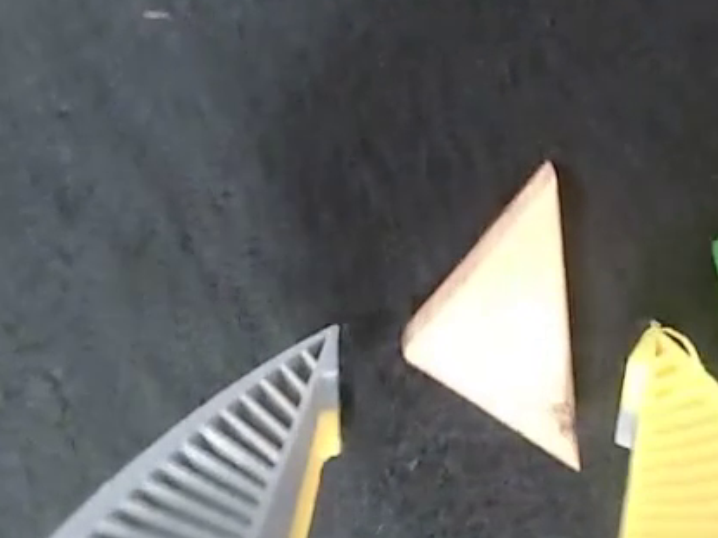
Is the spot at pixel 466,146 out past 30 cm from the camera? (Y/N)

N

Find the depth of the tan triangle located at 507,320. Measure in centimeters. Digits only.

11.7

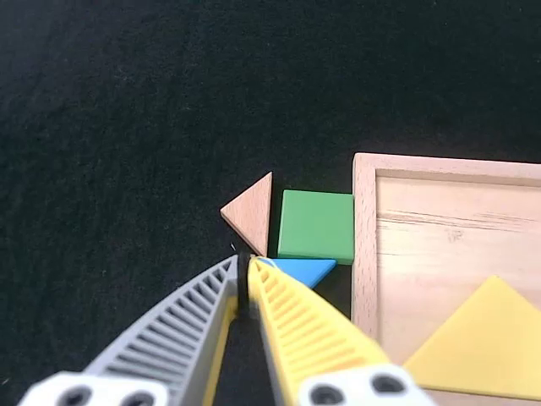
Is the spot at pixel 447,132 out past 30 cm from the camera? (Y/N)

N

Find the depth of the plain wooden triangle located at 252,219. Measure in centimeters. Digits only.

19.0

